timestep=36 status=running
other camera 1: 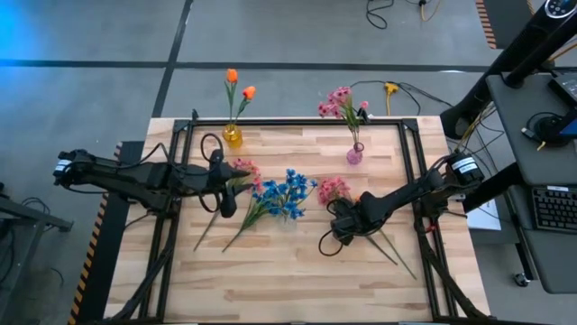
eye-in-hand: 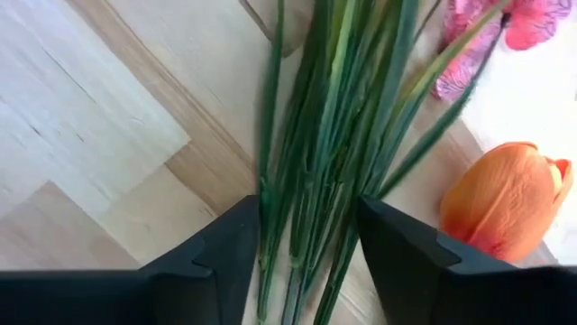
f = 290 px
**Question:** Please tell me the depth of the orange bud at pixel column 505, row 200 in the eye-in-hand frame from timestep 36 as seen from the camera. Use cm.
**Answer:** Close to 10 cm.

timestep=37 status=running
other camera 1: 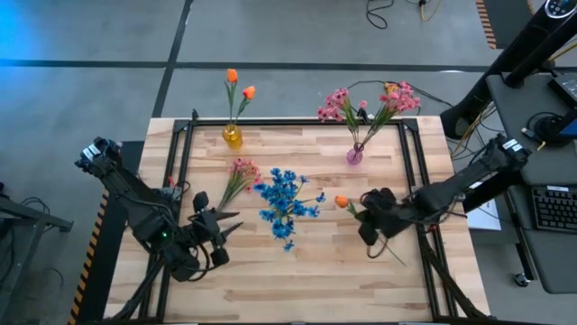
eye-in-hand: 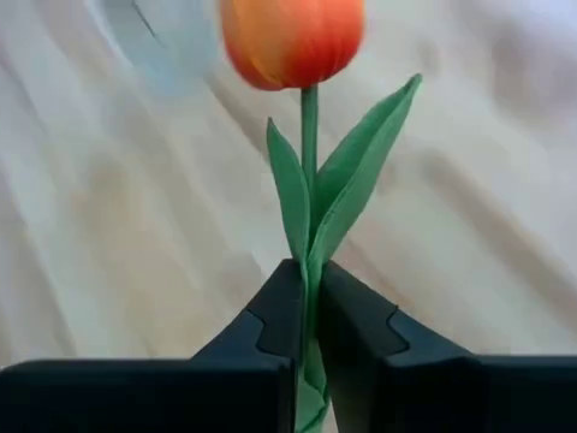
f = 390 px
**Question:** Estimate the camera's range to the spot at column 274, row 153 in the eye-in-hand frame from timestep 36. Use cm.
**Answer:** The camera is 11 cm from the spot at column 274, row 153 in the eye-in-hand frame from timestep 36.

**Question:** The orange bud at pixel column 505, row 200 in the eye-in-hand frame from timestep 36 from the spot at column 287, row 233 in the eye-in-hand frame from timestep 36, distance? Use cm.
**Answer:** Roughly 8 cm.

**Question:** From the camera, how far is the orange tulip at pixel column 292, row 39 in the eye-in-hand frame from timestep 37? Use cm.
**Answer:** About 8 cm from the camera.

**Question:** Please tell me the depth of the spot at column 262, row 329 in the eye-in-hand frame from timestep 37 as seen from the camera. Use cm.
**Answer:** That's 7 cm.

